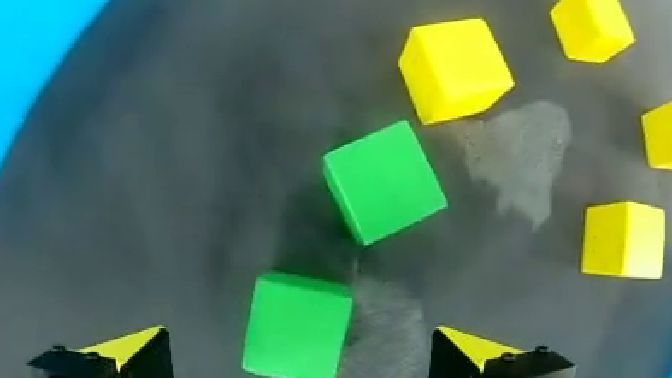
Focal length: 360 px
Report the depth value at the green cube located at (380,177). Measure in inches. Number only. 4.1
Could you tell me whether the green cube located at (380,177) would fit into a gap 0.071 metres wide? Yes.
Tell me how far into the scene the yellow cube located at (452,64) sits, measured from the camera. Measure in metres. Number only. 0.106
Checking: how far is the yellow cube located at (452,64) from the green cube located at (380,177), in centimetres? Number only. 4.6
